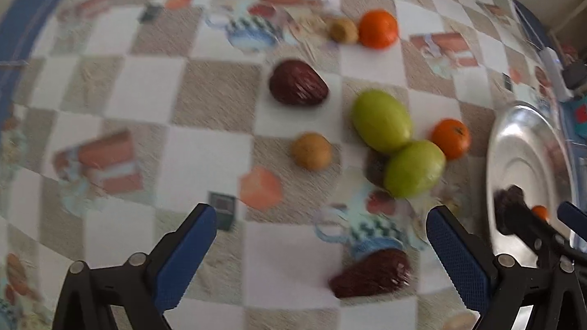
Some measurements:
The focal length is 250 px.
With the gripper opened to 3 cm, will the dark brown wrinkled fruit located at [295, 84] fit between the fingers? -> No.
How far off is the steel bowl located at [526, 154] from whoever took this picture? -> 24.1 cm.
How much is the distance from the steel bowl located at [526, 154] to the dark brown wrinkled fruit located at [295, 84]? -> 29.5 cm.
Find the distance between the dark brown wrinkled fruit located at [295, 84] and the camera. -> 16.7 cm.
